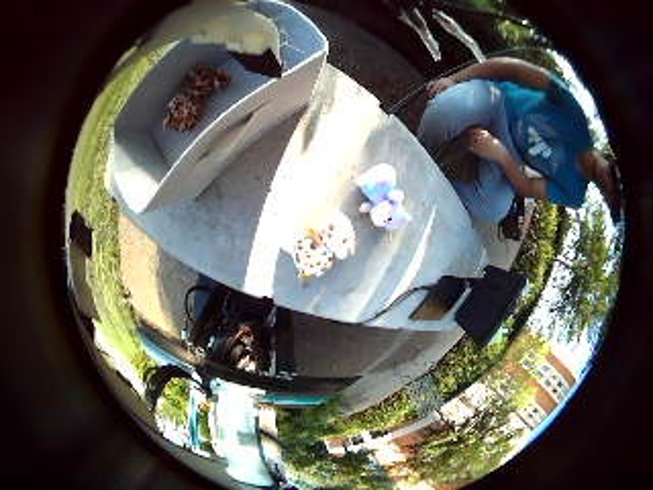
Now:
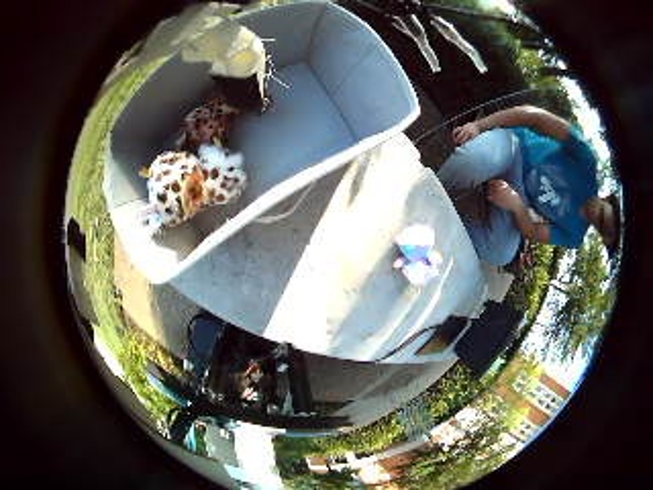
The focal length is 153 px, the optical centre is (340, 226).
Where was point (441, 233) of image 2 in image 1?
[416, 181]
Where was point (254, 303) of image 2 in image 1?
[229, 254]
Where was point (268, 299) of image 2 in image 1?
[241, 249]
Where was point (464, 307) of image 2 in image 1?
[459, 268]
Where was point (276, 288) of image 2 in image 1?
[246, 237]
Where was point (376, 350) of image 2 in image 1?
[361, 309]
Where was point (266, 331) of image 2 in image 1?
[245, 286]
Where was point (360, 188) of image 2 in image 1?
[313, 135]
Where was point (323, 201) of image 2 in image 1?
[279, 150]
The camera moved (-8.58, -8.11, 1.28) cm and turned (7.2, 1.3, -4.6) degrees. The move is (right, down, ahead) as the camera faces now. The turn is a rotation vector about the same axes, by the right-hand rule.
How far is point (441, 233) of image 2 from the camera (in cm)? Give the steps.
In image 1: (416, 181)
Lens distortion: too large to triangulate
Depth by eye ≈ 39.9 cm
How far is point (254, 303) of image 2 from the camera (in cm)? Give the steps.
In image 1: (229, 254)
Lens distortion: too large to triangulate
Depth by eye ≈ 28.0 cm
